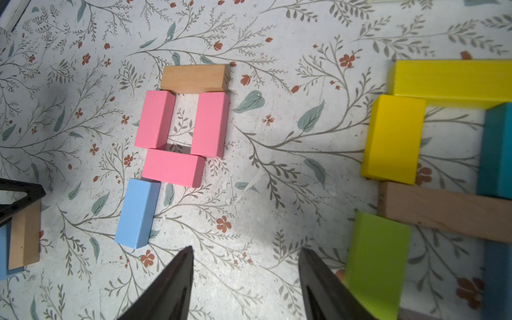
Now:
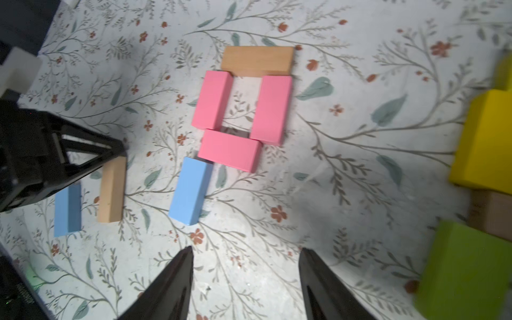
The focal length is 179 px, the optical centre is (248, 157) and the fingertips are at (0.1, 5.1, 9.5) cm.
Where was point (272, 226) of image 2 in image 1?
[218, 237]
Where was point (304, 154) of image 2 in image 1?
[243, 164]
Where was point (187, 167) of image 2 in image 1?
[131, 189]
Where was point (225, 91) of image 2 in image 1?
[166, 110]
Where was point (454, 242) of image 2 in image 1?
[363, 230]
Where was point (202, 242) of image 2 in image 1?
[152, 263]
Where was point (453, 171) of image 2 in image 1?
[363, 166]
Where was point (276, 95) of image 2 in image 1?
[212, 110]
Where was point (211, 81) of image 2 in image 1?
[152, 101]
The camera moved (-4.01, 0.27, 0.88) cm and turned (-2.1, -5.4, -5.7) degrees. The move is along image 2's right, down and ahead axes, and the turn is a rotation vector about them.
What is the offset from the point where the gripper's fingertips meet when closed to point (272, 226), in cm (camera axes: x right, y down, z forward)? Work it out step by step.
Match in image 1: (218, 237)
Lens distortion: small
With the camera's turn undone = (218, 237) rotated by (2.1, 5.4, 5.7) degrees = (228, 226)
Disparity in x = 228 - 272 = -44 px
Pixels from centre = 228 - 248 = -20 px
Depth = (focal length · move right - pixels from centre · move ahead) / disparity = (179 · (-4.01) - (-20) · 0.88) / (-44) = (-717.79 - (-17.6)) / (-44) = -700.19 / (-44) = 15.9 cm
Right of the camera ≈ 2.1 cm
Down from the camera ≈ 5.7 cm
Offset = (right, down, depth) - fingertips = (2.1, 5.7, 15.9) - (0.1, 5.1, 9.5) = (2.0, 0.6, 6.4) cm
Is that point where the fingertips would close? no
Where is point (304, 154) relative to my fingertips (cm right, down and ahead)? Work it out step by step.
Match in image 1: (243, 164)
Lens distortion: small
With the camera's turn undone = (243, 164) rotated by (2.1, 5.4, 5.7) degrees = (260, 158)
Disparity in x = 260 - 304 = -44 px
Pixels from centre = 260 - 248 = 12 px
Depth = (focal length · move right - pixels from centre · move ahead) / disparity = (179 · (-4.01) - 12 · 0.88) / (-44) = (-717.79 - 10.56) / (-44) = -728.35 / (-44) = 16.6 cm
Right of the camera = (x - centre x) · depth / focal length = (304 - 248) · 16.6 / 179 = 5.2 cm
Down from the camera = (y - centre y) · depth / focal length = (154 - 157) · 16.6 / 179 = -0.3 cm
Offset = (right, down, depth) - fingertips = (5.2, -0.3, 16.6) - (0.1, 5.1, 9.5) = (5.1, -5.4, 7.1) cm
Is that point where the fingertips would close? no
